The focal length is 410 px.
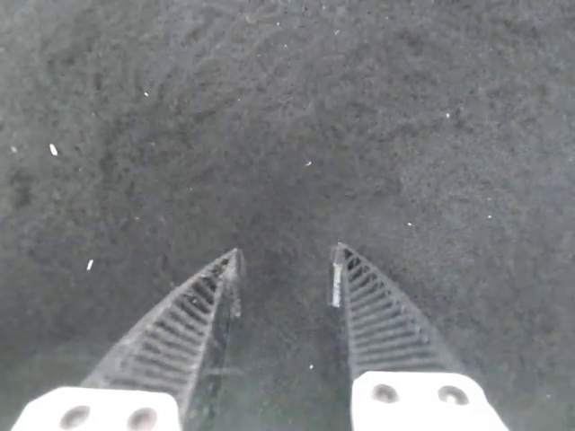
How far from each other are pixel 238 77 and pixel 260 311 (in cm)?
7.7

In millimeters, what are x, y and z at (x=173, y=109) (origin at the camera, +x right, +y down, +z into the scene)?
(-36, -33, 134)

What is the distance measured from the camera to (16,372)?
12.6 cm

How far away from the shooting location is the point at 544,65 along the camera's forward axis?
0.464 feet

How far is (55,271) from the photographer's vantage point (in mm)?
129

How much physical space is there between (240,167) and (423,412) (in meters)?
0.09

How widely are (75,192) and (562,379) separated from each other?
0.17 metres

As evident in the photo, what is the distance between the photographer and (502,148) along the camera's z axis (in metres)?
0.14

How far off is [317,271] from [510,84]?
92 millimetres

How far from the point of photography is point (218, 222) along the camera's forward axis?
5.22 inches

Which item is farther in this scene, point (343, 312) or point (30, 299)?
point (30, 299)

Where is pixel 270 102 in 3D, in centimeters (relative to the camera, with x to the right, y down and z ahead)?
(-0.4, -3.6, 13.6)

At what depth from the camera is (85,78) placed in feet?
0.44

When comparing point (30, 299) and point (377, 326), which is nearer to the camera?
point (377, 326)

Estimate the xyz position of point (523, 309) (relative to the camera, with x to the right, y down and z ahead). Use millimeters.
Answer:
(79, 33, 135)

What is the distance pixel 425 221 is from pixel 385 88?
0.05 m

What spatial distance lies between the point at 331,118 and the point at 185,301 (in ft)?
0.25

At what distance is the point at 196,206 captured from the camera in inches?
5.22

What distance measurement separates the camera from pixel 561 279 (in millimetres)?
137

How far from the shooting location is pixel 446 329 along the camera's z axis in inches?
5.25

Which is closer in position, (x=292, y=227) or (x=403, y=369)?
(x=403, y=369)
